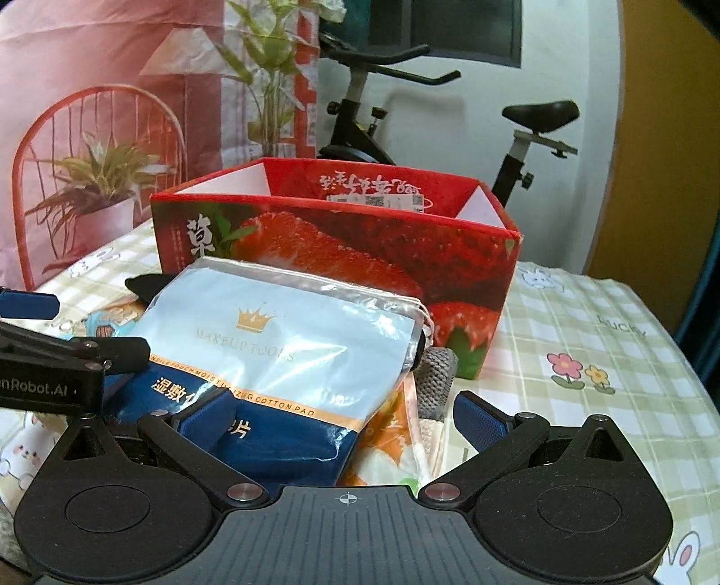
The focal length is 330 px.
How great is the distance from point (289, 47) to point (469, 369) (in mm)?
1001

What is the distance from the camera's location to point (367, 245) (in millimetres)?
228

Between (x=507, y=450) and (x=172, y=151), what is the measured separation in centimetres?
79.9

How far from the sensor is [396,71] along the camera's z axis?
1046mm

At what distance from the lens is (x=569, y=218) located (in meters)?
1.046

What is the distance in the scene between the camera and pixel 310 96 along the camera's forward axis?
3.017 ft

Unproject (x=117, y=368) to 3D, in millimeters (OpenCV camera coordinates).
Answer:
(-113, 27, 139)

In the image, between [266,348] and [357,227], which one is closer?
[266,348]

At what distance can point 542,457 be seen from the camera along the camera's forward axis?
7.5cm

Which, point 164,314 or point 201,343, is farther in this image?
point 164,314

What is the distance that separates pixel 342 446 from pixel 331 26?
5.803ft

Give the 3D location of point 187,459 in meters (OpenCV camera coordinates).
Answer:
(-0.035, 0.033, 0.065)

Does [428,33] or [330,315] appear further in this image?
[428,33]

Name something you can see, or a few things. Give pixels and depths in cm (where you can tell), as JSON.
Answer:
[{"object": "tablecloth", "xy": [585, 360], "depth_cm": 28.5}, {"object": "orange-white packet", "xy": [391, 445]}, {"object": "grey knit cloth", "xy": [434, 378], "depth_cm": 22.3}, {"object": "blue cotton-pad pouch", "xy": [288, 351], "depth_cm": 15.2}]

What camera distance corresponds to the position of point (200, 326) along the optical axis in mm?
168

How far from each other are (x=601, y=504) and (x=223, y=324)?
0.168m

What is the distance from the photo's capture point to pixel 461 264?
0.217 m

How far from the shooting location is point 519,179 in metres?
0.866
